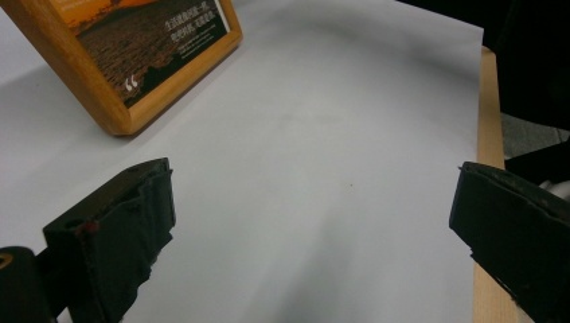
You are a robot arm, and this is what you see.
Please verify whether the lens is less than 2.7in from pixel x=413, y=307.
[A] Yes
[B] No
B

In this picture, how far from the camera is pixel x=550, y=233?
[A] 1.1in
[B] 2.4in
[C] 0.7in
[D] 1.6in
B

Tell me the distance from the camera to pixel x=311, y=119.
[A] 20.4in
[B] 9.7in
B

Pixel x=550, y=233 is how far from pixel x=394, y=93?
[A] 19.8in
[B] 9.8in
B

Are the camera and pixel x=442, y=86 separated by more than 5.3in?
[A] Yes
[B] No
A

Calculate the distance from pixel x=442, y=86 to pixel x=311, y=119.
[A] 6.6in
[B] 25.9in
[C] 16.5in
[D] 10.5in
A

Determine whether pixel x=22, y=308 is positioned farther from the camera than pixel x=243, y=244.
[A] No
[B] Yes
A

